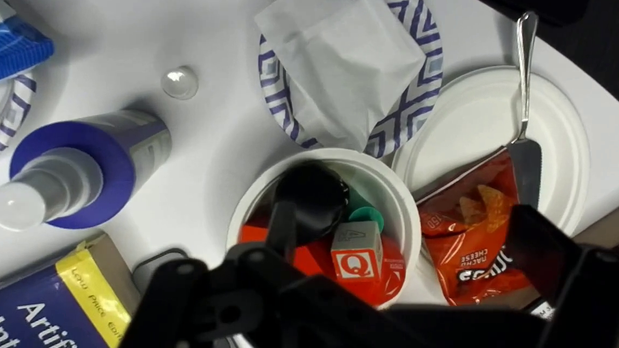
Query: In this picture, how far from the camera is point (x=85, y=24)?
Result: About 293 millimetres
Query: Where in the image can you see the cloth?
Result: (x=348, y=65)
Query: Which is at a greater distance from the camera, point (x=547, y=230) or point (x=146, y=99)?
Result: Point (x=146, y=99)
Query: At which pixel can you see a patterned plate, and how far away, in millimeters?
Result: (x=416, y=99), 324 millimetres
